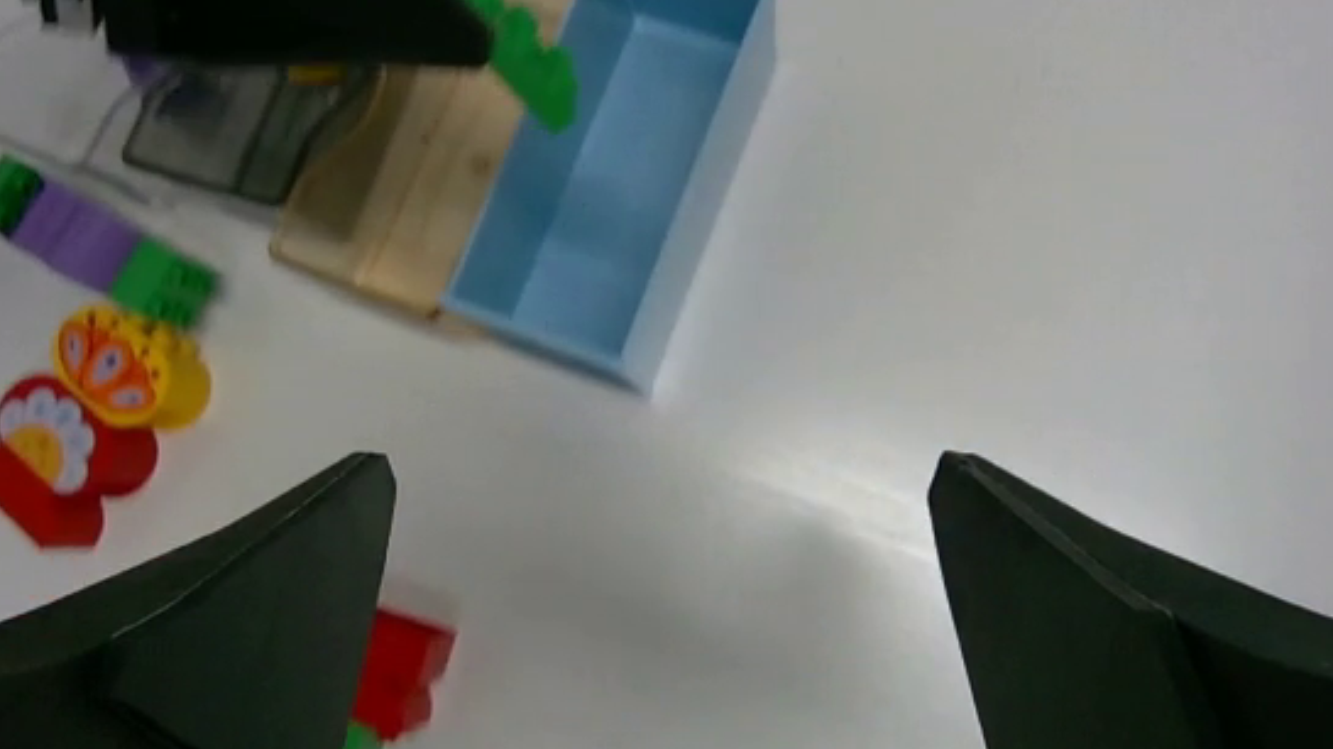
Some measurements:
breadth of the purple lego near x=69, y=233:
3.1 cm
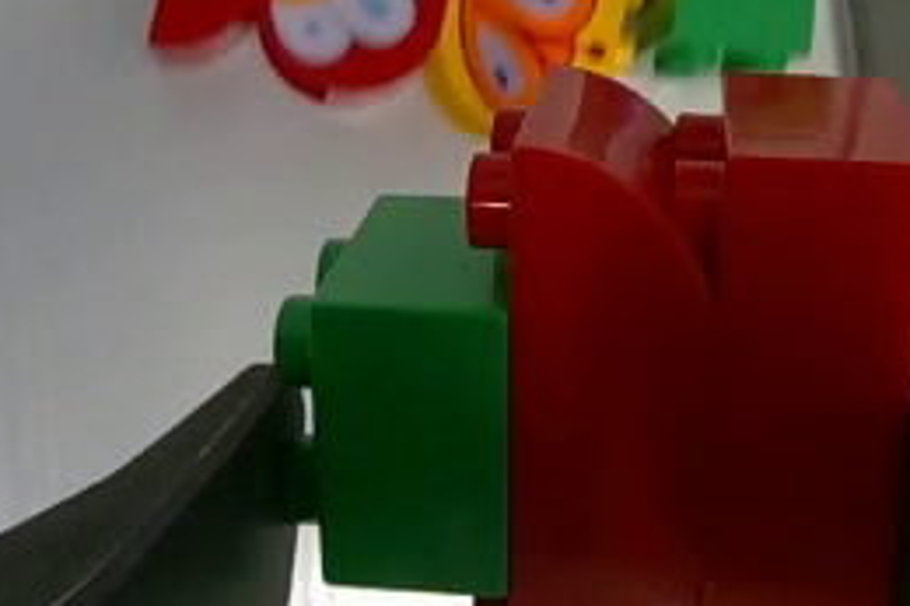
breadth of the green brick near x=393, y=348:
1.8 cm
